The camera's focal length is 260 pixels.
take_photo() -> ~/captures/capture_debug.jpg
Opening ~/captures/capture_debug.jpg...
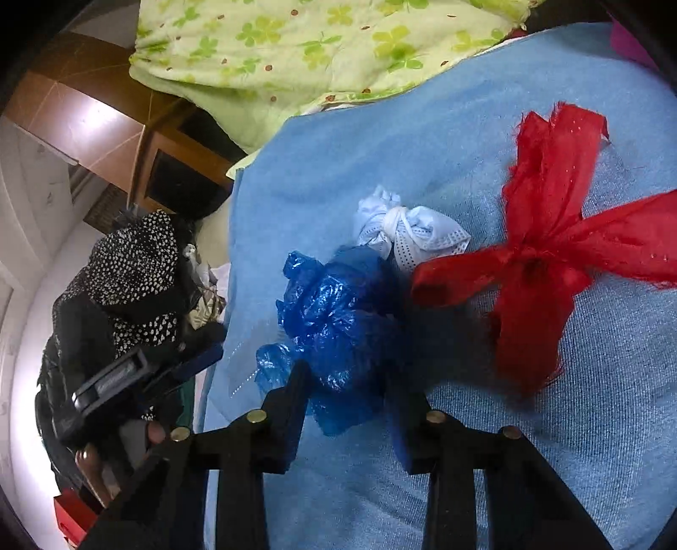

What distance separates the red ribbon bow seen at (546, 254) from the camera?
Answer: 76 millimetres
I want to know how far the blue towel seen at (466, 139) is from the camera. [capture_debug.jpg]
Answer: 171 millimetres
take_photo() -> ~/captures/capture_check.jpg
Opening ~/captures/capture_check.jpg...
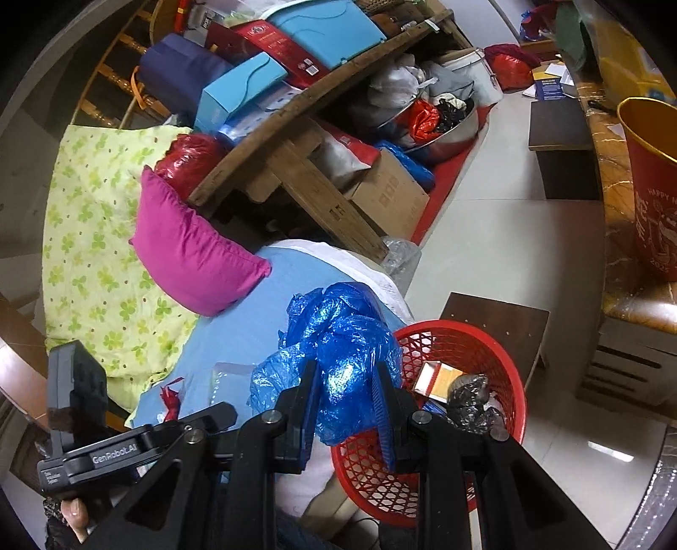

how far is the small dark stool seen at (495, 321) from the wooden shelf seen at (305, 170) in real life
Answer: 580 millimetres
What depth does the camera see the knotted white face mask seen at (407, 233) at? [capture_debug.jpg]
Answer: 136 millimetres
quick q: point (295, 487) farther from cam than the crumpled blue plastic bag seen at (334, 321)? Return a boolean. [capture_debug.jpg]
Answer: true
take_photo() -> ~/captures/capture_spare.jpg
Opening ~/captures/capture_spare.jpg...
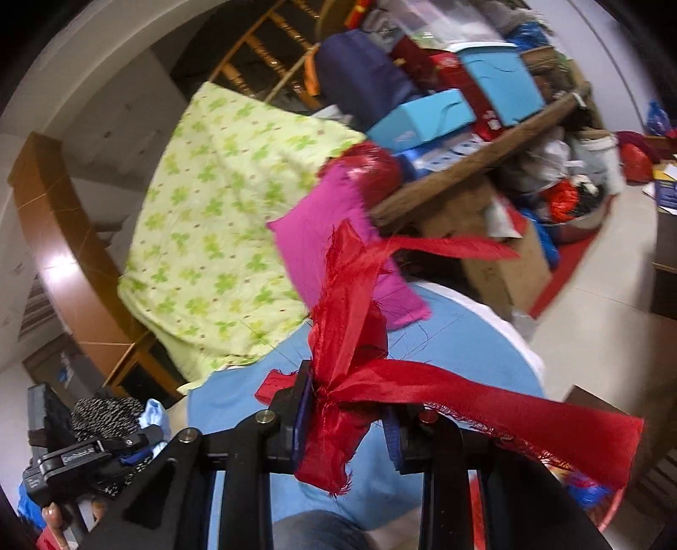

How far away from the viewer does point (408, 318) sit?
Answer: 569 millimetres
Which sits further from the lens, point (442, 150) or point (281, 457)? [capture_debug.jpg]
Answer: point (442, 150)
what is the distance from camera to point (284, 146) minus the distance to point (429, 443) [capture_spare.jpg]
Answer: 703 millimetres
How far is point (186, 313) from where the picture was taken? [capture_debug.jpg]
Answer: 513 millimetres
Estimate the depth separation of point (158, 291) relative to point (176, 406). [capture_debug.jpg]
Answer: 132 millimetres
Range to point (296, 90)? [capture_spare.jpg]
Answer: 1149 millimetres
